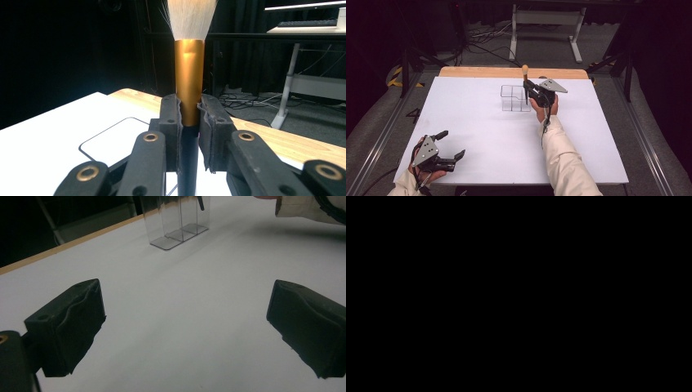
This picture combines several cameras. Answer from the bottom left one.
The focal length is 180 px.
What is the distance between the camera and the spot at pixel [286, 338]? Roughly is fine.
About 8 centimeters
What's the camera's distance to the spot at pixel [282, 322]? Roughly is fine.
About 8 centimeters
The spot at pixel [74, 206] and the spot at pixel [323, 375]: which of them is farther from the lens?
The spot at pixel [74, 206]
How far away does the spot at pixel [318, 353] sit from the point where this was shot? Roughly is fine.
About 6 centimeters
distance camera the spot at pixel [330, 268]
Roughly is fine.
About 25 centimeters
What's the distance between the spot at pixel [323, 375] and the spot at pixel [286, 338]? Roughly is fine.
About 2 centimeters
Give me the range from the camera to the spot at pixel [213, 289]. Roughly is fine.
About 24 centimeters
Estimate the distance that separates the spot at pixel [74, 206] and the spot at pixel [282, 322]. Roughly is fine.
About 199 centimeters
